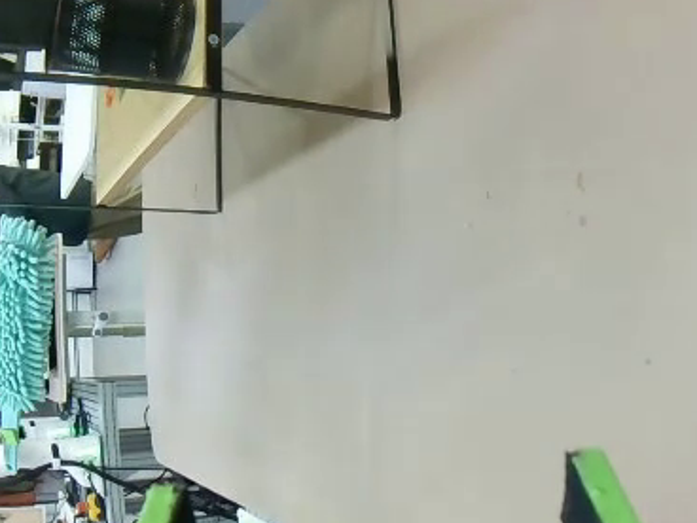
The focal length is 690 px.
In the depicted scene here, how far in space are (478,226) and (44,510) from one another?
3.390 meters

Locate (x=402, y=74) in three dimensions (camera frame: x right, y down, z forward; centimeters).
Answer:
(4.3, -14.9, 52.7)

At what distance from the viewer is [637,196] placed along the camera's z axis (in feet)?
1.120

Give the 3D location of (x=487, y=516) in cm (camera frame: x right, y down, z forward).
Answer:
(9.5, 17.4, 43.8)

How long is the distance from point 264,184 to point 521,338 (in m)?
0.417

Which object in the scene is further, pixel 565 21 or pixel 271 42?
pixel 271 42

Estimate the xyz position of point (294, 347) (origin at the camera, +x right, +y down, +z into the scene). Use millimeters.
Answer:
(-55, 87, 685)

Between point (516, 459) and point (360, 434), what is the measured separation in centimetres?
18.8

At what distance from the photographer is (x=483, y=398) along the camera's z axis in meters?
0.444

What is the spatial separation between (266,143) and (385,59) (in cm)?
24.1

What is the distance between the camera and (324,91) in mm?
638

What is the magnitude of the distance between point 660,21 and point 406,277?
0.893ft

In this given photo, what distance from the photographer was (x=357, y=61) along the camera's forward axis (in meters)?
0.586

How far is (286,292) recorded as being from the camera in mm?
698

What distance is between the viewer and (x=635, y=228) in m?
0.342

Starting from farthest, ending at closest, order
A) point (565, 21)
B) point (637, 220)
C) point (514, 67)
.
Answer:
1. point (514, 67)
2. point (565, 21)
3. point (637, 220)

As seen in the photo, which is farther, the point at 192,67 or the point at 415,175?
the point at 415,175

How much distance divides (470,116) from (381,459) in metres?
0.286

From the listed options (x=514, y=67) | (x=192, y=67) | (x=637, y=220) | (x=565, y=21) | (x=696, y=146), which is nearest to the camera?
(x=696, y=146)

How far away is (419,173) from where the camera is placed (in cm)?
50.7

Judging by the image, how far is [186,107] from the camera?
487 mm

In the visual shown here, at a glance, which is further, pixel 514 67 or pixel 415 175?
pixel 415 175

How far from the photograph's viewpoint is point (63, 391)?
2.275 meters
